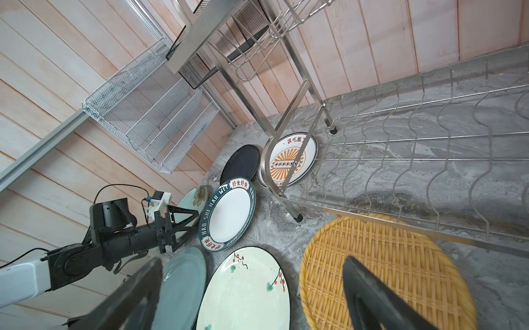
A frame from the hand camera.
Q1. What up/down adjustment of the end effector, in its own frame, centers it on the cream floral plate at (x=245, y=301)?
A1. Go 26.3 cm down.

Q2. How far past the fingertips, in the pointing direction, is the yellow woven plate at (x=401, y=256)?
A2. About 9.2 cm, forward only.

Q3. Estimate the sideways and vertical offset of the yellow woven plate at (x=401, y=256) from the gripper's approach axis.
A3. It's 18.8 cm right and 11.3 cm down.

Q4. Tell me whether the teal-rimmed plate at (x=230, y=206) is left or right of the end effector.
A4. Left, judging by the image.

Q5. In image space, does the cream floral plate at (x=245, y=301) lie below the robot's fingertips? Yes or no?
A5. Yes.

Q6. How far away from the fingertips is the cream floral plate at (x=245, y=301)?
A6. Around 29.2 cm, I'd say.

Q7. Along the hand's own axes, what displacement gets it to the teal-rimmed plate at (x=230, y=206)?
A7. The gripper should go 5.6 cm left, 25.8 cm down and 35.8 cm forward.

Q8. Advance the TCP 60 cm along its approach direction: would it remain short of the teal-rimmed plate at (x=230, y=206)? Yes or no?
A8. no

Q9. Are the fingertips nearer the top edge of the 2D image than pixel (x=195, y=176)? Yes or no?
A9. No.

